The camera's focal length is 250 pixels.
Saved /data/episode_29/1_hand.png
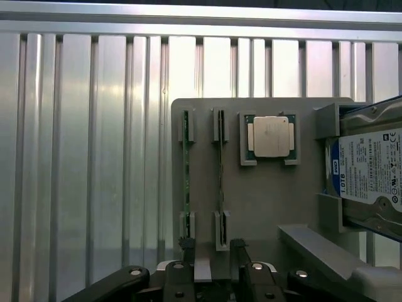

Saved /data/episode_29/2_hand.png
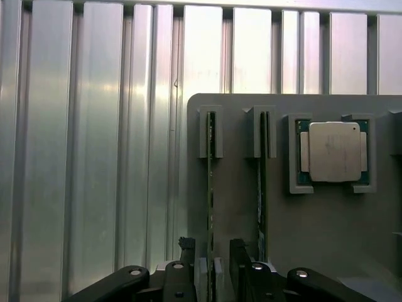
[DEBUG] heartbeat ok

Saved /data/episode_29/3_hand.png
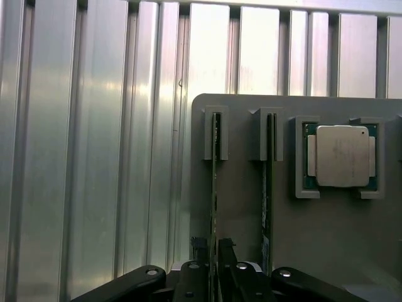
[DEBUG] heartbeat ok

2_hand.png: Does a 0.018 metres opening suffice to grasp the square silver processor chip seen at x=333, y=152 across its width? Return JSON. {"result": false}
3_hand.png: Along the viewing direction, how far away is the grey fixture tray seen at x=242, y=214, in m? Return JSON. {"result_m": 0.181}
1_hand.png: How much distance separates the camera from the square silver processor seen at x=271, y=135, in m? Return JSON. {"result_m": 0.260}
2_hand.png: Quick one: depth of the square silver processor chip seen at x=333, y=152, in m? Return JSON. {"result_m": 0.175}
